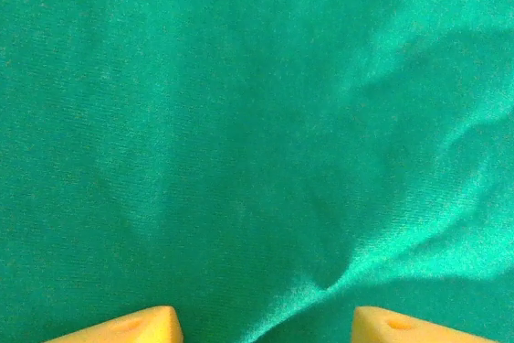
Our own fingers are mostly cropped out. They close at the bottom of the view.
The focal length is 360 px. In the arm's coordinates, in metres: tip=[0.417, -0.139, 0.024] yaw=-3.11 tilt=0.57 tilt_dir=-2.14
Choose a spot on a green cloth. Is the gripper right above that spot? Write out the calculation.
Green cloth: at (261, 152)
Going straight down, the gripper lands at: (262, 326)
Error right in the picture: about 0.000 m
Error up in the picture: about 0.045 m
Picture right, in the arm's axes = (cos(yaw), sin(yaw)) = (cos(-3.11), sin(-3.11)) = (-1.000, -0.032)
Picture up, in the arm's axes = (-sin(yaw), cos(yaw)) = (0.032, -1.000)
Move = error right * picture right + error up * picture up = 0.000 * (-1.000, -0.032) + 0.045 * (0.032, -1.000) = (0.001, -0.045) m
Goal = tip + move = (0.417, -0.139) + (0.001, -0.045) = (0.418, -0.184) m
Distance to move = sqrt(0.001^2 + (-0.045)^2) = 0.045 m
Lined up (within 0.02 m)? 0.045 >= 0.02, so no
